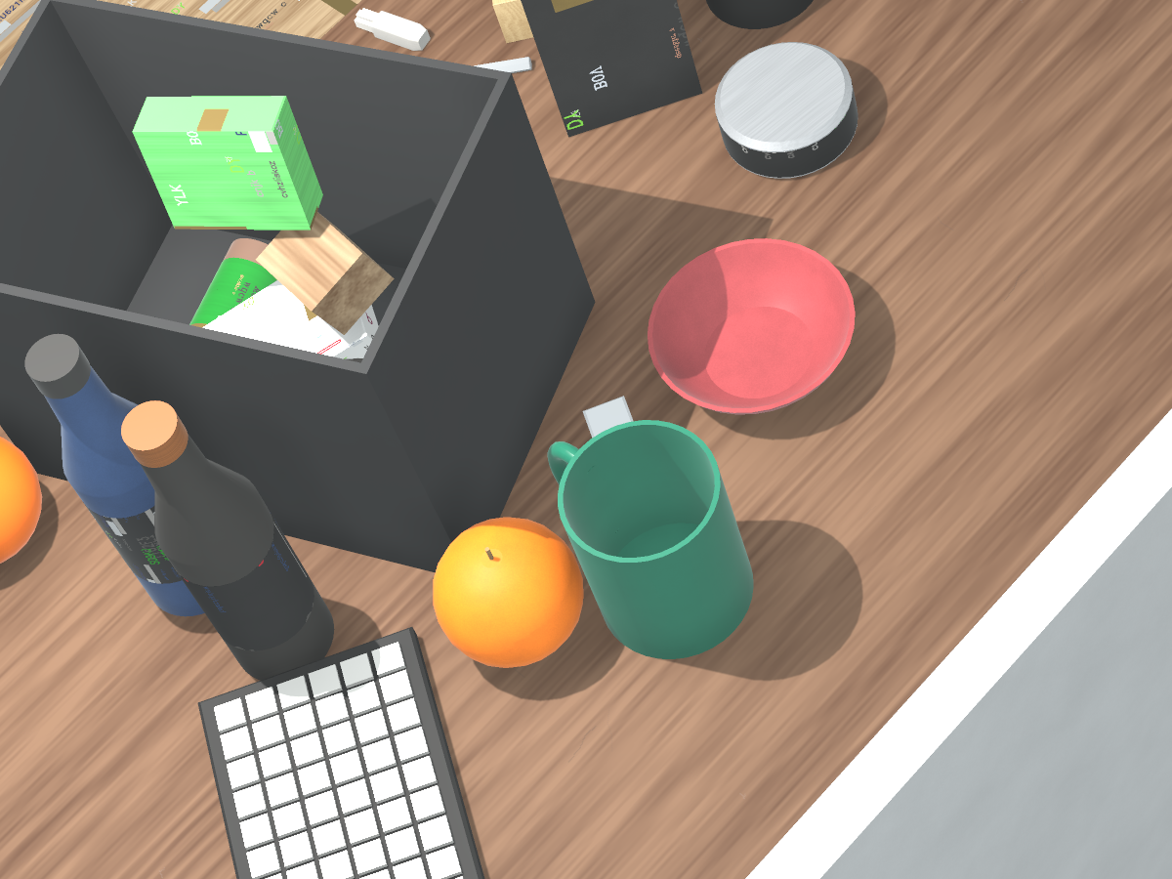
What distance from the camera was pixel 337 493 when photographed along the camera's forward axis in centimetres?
157.1

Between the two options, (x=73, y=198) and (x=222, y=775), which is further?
(x=73, y=198)

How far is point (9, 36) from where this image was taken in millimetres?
2936

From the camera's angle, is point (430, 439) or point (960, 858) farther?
point (430, 439)

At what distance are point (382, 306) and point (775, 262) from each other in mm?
249

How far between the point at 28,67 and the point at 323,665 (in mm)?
385

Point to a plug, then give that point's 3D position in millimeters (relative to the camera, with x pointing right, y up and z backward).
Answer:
[393, 28], at (-126, 269, -1831)

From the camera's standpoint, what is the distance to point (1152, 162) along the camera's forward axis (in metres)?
1.66

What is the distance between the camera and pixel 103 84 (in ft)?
5.51

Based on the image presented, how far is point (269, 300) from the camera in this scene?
164.5 cm

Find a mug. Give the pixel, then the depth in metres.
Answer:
(648, 514), 1.584 metres

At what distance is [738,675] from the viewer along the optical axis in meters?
1.54

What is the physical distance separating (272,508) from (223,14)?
4.477ft

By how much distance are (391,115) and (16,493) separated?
0.32m

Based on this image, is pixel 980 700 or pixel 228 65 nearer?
pixel 980 700

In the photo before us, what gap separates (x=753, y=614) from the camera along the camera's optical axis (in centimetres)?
155.8

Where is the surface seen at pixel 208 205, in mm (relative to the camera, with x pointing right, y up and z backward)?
(-212, 131, -1566)

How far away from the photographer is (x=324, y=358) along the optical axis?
143.8 cm

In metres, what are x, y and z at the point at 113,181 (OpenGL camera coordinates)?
(-0.291, 0.159, -1.720)
